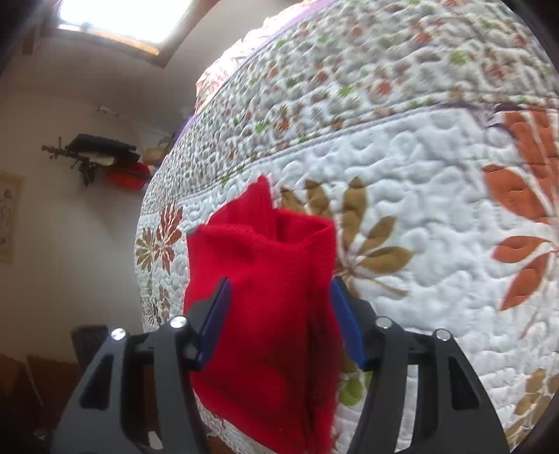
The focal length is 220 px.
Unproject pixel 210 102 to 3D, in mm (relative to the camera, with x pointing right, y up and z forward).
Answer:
(-134, 240, 338)

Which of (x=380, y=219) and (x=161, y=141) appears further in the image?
(x=161, y=141)

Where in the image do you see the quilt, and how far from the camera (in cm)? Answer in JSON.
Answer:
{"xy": [437, 210], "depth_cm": 9.0}

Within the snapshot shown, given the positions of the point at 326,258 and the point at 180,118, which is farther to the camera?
the point at 180,118

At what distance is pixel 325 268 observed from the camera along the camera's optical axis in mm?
124

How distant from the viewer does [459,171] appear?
0.078 meters

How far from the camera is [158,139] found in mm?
2213

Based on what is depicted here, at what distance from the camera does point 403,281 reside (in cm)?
10.0

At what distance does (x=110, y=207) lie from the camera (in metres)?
1.716

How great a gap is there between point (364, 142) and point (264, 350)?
0.151 metres

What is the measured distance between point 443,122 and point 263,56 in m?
0.235

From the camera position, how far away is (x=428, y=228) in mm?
93

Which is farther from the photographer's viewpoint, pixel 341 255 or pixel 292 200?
pixel 292 200

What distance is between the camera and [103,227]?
165.4 cm

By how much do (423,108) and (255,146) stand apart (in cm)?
17.7

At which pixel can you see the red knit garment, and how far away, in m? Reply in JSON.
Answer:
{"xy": [266, 297], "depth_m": 0.125}

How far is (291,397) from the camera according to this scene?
0.114 meters

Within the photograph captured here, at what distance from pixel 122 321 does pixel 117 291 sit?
1.076 ft

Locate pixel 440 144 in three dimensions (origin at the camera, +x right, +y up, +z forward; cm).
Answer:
(8.8, 4.7, 8.7)
